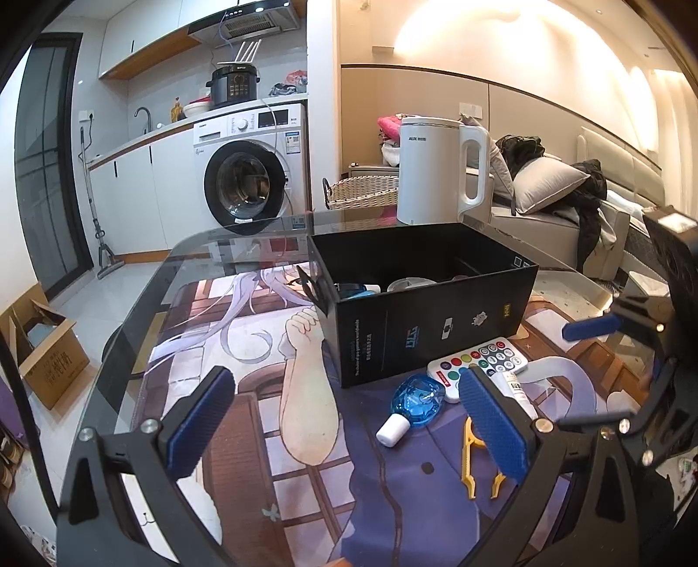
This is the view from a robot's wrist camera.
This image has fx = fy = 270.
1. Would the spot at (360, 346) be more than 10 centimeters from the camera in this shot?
Yes
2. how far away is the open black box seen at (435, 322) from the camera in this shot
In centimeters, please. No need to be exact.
Approximately 17 centimeters
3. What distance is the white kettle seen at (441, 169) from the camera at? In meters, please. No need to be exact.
Approximately 0.45 meters
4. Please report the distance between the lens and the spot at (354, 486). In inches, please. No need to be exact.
Approximately 5 inches
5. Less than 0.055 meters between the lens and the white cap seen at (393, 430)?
No
